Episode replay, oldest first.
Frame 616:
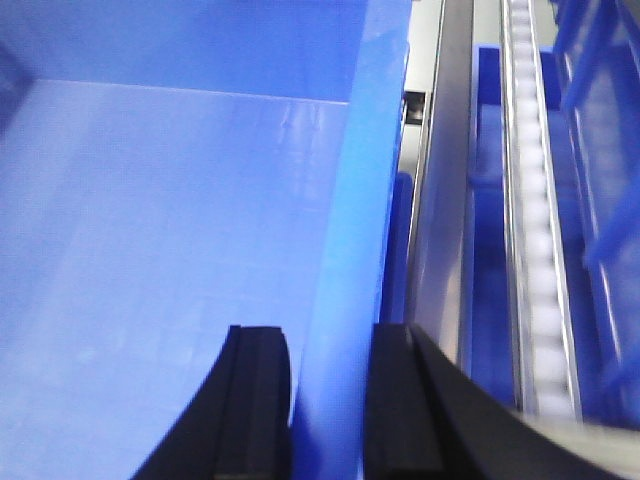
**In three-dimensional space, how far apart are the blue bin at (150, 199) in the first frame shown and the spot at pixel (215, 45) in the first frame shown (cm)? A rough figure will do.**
11 centimetres

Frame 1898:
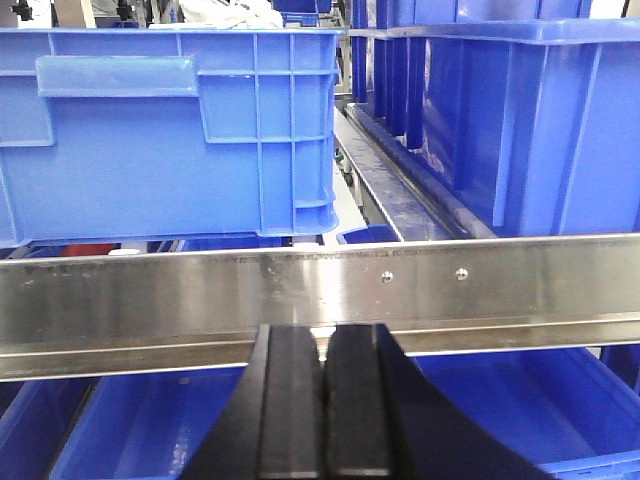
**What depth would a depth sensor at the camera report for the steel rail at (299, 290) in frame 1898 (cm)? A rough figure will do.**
37 centimetres

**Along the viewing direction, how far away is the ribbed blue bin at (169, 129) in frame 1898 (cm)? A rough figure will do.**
37 centimetres

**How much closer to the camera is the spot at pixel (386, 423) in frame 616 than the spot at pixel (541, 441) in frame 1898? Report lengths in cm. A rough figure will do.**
77 centimetres

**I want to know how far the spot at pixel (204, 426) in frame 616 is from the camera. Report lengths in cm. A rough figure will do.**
8 centimetres

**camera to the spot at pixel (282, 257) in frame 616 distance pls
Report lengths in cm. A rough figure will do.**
30 centimetres

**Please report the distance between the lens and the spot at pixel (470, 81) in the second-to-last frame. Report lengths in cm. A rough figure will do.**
51 centimetres

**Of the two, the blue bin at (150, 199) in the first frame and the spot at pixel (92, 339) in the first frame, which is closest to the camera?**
The spot at pixel (92, 339) in the first frame

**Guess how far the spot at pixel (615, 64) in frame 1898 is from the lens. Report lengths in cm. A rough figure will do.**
34 centimetres

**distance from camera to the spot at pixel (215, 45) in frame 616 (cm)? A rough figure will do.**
33 centimetres

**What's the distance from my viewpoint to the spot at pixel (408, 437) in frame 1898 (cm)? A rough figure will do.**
7 centimetres

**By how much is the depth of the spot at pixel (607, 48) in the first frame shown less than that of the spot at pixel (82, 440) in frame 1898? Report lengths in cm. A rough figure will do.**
32 centimetres

